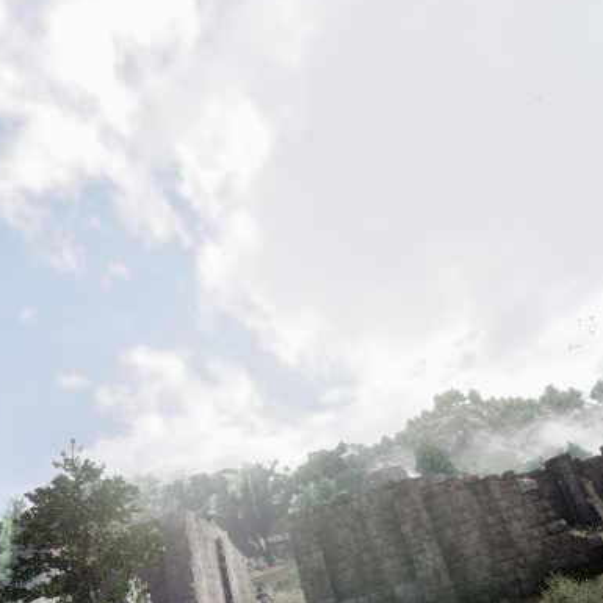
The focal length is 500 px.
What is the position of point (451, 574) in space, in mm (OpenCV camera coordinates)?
(6440, 11801, 19704)

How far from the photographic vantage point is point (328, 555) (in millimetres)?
21268

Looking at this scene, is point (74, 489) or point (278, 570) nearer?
point (74, 489)

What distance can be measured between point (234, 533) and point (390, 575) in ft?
150

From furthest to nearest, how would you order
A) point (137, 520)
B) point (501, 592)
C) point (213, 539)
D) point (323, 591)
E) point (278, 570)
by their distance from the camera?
point (137, 520) > point (278, 570) > point (213, 539) > point (323, 591) > point (501, 592)

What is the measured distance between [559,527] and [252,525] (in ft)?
148

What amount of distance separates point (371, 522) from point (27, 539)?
14.3m

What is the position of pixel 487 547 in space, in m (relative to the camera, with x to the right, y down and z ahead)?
(7.99, 10.69, 19.91)

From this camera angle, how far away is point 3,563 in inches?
1233

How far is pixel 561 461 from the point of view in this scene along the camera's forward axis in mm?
28722

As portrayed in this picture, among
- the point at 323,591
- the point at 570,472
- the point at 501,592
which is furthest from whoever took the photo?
the point at 570,472

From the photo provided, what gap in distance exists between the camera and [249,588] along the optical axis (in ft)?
97.7

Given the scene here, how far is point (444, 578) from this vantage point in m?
19.4

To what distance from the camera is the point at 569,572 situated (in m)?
18.8

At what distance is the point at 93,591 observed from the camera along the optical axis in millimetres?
13135

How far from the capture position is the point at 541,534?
1970cm

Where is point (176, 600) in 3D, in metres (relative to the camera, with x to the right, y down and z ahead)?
(-5.68, 13.74, 20.74)

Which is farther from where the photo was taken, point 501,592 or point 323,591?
point 323,591

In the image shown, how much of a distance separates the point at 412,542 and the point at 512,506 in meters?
4.61

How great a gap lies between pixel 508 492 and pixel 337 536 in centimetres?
783

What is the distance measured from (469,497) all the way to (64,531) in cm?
1634

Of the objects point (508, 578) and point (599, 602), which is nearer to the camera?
point (599, 602)

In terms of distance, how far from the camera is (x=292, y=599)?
31.4 meters
